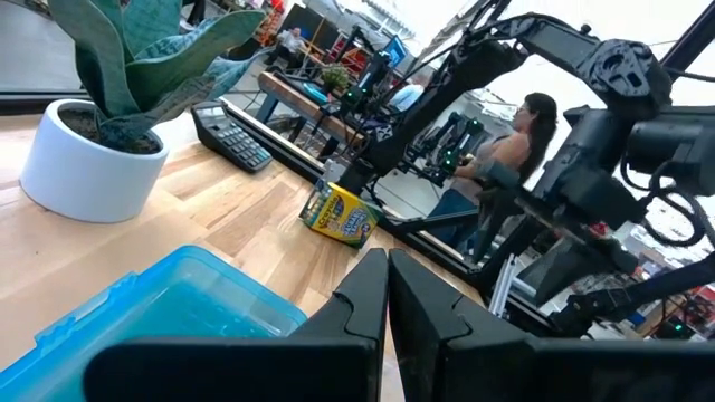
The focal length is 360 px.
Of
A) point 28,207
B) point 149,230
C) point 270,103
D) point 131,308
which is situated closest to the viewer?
point 131,308

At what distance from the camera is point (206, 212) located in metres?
0.448

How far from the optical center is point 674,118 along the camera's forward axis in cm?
36.2

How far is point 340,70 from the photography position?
8.033 ft

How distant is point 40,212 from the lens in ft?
0.990

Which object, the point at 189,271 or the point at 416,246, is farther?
the point at 416,246

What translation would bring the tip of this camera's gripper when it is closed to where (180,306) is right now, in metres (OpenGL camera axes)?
(-0.162, -0.067, -0.194)

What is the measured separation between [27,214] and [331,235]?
0.372 m

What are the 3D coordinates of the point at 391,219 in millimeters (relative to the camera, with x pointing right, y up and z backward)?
(69, -33, -799)

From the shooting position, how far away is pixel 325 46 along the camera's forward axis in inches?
144.72

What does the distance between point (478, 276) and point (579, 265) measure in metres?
0.441

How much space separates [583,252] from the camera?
381mm

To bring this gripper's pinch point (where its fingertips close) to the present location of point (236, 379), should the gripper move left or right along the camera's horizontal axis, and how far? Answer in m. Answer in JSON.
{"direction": "left", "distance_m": 0.022}

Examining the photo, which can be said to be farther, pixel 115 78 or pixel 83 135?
pixel 83 135

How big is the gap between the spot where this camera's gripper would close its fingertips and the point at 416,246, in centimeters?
70.7

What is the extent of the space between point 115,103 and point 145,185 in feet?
0.276

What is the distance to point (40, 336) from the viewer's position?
7.57 inches

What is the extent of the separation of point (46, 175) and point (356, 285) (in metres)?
0.346

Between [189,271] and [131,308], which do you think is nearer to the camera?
[131,308]

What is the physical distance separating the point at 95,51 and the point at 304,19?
3.871m

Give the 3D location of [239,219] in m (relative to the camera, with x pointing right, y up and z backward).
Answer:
(-0.160, -0.020, -0.481)

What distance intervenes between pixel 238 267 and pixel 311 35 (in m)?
3.774

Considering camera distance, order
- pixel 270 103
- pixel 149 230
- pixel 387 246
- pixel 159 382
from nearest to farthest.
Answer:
1. pixel 159 382
2. pixel 149 230
3. pixel 387 246
4. pixel 270 103

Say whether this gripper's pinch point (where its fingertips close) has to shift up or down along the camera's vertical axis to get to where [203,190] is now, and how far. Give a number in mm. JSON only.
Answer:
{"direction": "up", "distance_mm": 38}

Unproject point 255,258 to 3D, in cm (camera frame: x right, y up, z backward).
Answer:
(-12.4, -6.4, -42.9)

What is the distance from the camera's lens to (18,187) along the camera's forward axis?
0.311 metres

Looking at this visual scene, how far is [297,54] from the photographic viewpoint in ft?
12.271
